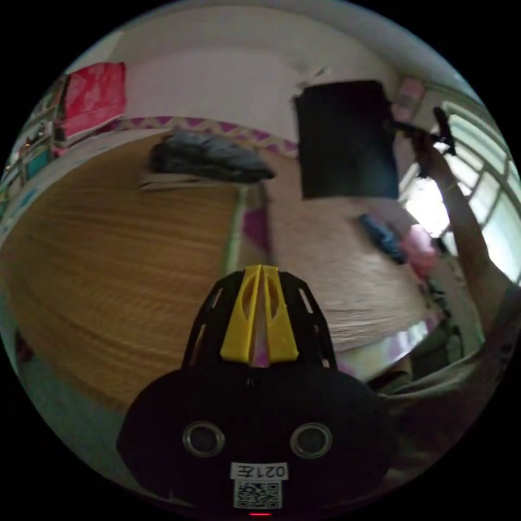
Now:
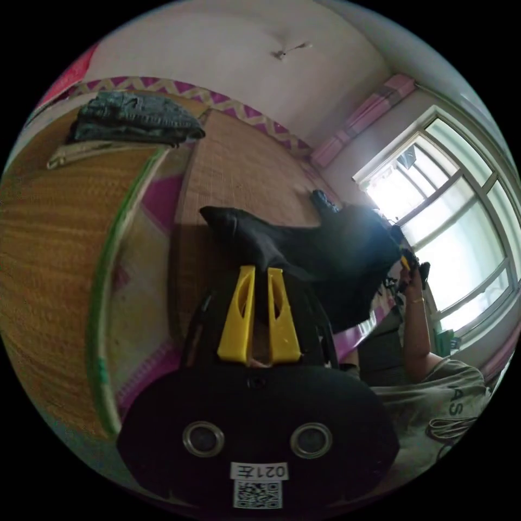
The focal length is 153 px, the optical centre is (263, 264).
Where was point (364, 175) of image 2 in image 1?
[400, 191]
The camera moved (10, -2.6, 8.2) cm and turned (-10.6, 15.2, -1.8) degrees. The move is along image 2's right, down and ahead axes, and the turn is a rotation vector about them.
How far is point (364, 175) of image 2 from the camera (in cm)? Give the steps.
Same point in image 1: (400, 191)
Lens distortion: too large to triangulate
Estimated depth ≈ 116.9 cm
